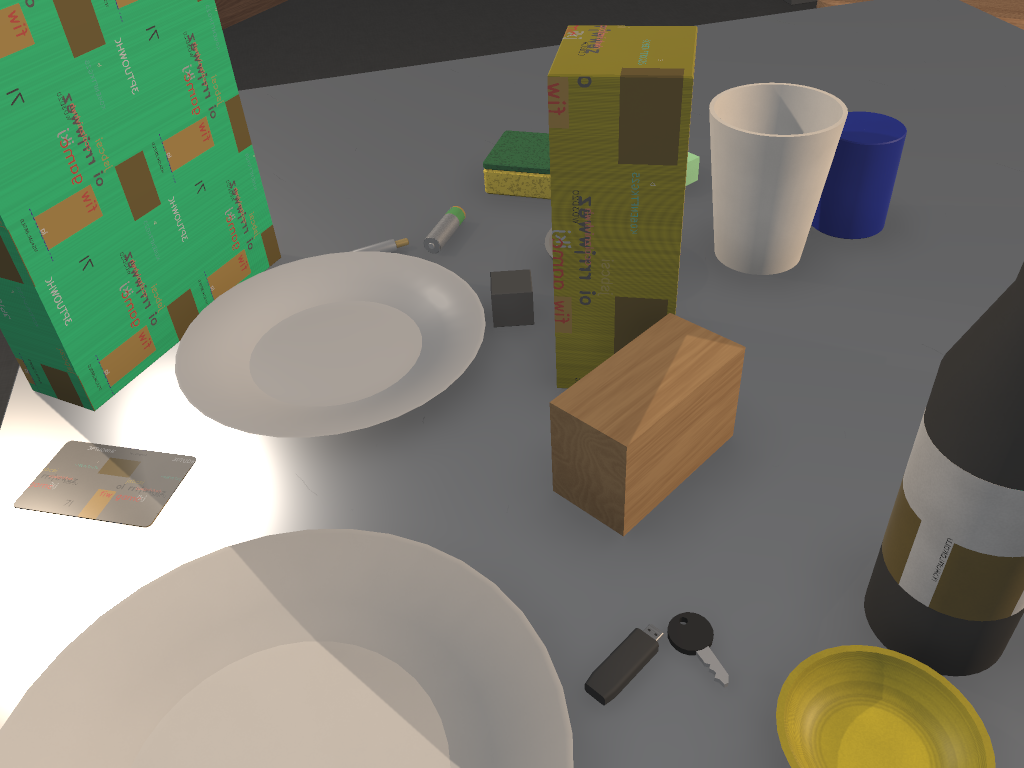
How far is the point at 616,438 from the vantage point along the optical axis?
414 millimetres

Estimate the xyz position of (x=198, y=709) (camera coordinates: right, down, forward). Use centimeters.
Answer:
(-13.6, 14.1, 38.4)

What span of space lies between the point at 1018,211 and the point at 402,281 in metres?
0.468

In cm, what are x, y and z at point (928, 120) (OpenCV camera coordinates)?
(37.7, -23.9, 80.1)

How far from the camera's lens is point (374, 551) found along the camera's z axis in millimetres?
424

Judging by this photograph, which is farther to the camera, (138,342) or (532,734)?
(138,342)

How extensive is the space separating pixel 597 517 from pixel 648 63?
226 mm

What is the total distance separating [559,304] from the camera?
0.501 meters

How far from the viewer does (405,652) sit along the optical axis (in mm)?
398

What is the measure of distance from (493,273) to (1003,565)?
0.358 metres

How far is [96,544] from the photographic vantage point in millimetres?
466

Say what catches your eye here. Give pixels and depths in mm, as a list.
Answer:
- block [644, 420]: 422 mm
- cylinder [861, 177]: 622 mm

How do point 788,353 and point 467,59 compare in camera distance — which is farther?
point 467,59

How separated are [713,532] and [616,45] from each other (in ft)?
0.819

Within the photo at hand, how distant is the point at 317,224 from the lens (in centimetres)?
71.7

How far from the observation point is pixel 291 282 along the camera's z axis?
2.058 ft

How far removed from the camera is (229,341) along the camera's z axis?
58.2cm
